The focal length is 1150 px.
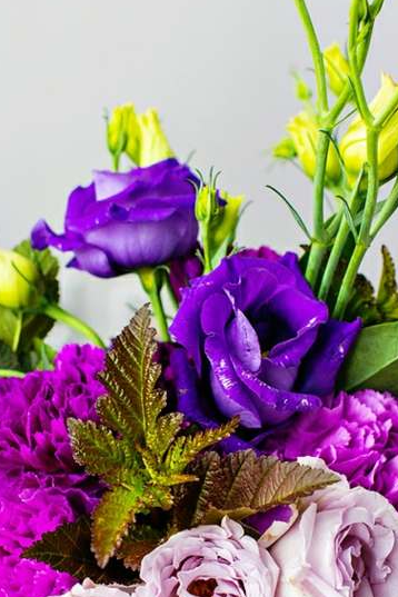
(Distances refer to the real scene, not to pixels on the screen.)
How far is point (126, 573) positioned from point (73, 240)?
0.13 metres

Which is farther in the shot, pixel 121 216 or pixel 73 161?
pixel 73 161

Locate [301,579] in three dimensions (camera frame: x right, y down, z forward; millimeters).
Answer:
(34, 93, 378)

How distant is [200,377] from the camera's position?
0.41m

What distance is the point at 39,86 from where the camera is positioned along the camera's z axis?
2.61 feet

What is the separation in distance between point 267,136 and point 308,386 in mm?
443

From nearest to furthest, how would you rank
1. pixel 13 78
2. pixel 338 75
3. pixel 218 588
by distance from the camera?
pixel 218 588, pixel 338 75, pixel 13 78

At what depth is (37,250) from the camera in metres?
0.49

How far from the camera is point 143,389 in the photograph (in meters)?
0.40

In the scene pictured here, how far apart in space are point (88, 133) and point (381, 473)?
18.2 inches

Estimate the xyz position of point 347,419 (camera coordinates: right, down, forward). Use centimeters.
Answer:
(5, 4, 41)

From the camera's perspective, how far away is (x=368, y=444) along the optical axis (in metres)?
0.40

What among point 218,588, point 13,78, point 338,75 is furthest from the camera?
point 13,78

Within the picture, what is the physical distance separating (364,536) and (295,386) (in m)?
0.06

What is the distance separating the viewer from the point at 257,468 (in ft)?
1.29

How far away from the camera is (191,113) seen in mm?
830

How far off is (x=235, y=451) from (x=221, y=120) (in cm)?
47

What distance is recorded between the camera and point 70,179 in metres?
0.83

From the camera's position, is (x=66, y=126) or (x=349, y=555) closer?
(x=349, y=555)

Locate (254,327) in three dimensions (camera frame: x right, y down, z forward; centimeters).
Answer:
(2, 1, 41)

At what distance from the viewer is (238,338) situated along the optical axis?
398 mm
